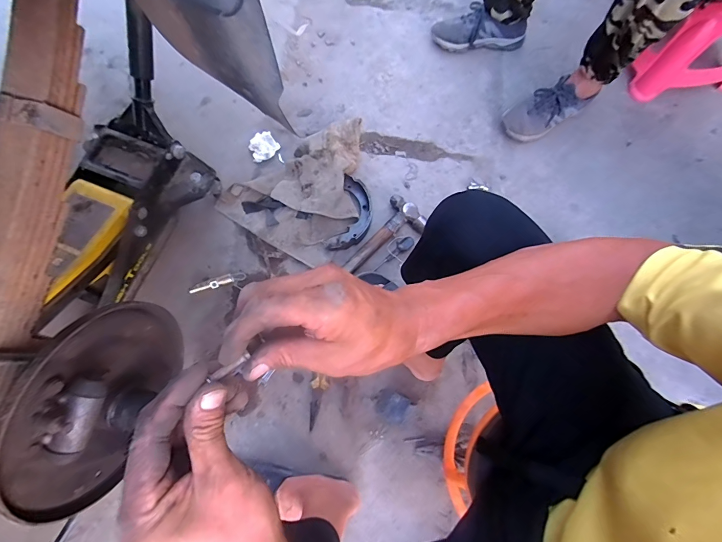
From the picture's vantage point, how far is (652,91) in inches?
39.27

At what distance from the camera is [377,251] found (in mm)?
886

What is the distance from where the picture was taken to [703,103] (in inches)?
38.55

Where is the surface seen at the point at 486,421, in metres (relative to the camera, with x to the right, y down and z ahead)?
(0.223, 0.267, 0.629)

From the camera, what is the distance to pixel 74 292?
715 millimetres

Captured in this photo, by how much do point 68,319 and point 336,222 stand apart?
644 mm

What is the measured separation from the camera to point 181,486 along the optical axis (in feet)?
0.69

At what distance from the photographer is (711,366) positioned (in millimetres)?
283

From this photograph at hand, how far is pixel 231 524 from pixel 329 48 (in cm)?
117.9

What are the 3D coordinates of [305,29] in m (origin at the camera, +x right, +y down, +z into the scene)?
(-0.167, -0.725, 1.063)

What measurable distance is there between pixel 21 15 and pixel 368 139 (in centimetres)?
73.3

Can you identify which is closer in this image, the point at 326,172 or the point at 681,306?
the point at 681,306

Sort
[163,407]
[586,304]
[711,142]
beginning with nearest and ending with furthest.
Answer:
[163,407]
[586,304]
[711,142]

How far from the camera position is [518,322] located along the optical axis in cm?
31.1

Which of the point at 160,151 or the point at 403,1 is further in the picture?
the point at 403,1

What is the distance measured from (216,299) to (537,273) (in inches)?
29.05

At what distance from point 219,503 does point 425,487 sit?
68.4 cm

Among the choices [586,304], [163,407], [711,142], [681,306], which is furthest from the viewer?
[711,142]

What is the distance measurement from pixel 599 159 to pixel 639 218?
0.622ft

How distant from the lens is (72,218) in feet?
2.38

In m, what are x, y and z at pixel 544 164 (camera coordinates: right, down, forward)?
(0.491, -0.285, 0.943)

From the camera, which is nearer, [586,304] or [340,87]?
[586,304]

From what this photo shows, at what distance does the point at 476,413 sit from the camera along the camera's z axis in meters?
0.80
